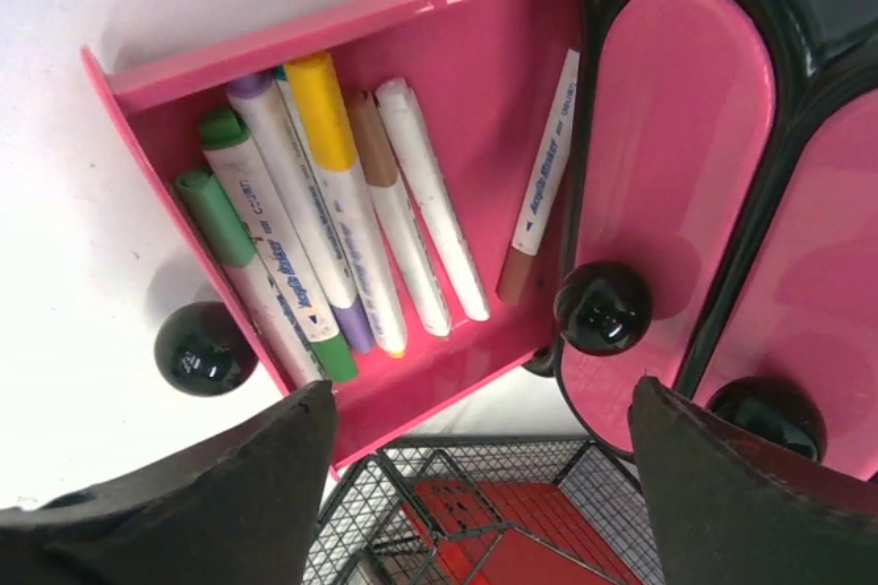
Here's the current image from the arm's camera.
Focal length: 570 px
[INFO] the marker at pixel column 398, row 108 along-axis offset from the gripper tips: 0.080 meters
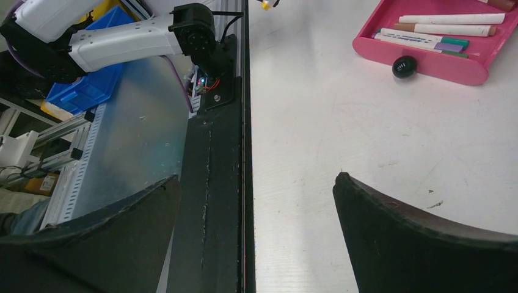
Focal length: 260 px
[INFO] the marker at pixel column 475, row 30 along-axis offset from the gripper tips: 0.251 meters
